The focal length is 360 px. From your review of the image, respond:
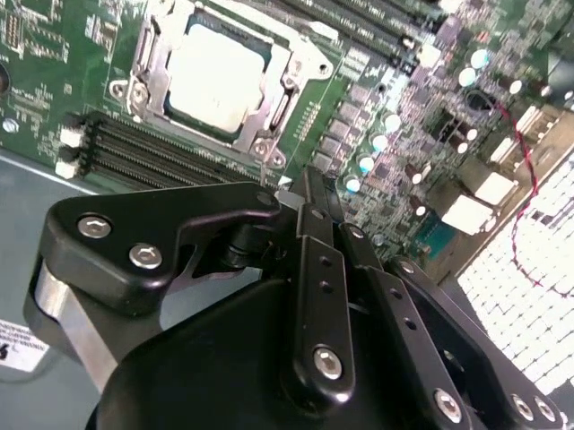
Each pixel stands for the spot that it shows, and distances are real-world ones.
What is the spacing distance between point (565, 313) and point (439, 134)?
3.87 inches

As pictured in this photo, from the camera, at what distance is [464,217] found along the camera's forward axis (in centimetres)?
18.8

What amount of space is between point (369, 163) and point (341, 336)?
0.464 ft

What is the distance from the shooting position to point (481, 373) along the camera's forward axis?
0.288 feet

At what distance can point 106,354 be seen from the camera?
6.4 cm

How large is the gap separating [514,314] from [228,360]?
148mm

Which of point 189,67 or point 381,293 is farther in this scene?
point 189,67

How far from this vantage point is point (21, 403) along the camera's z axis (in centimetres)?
11.5

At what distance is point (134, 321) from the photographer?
0.07 metres

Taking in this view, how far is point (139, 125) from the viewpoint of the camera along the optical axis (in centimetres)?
19.8

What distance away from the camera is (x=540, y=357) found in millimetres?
140

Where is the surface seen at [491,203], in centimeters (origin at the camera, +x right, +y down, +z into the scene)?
(10.9, -0.5, 18.6)

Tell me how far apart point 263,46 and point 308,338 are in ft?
0.49

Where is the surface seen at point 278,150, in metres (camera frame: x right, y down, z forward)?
(-0.004, -0.036, 0.203)

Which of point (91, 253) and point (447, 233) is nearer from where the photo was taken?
point (91, 253)

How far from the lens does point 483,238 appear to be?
0.19 metres

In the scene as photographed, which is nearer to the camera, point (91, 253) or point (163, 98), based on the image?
point (91, 253)
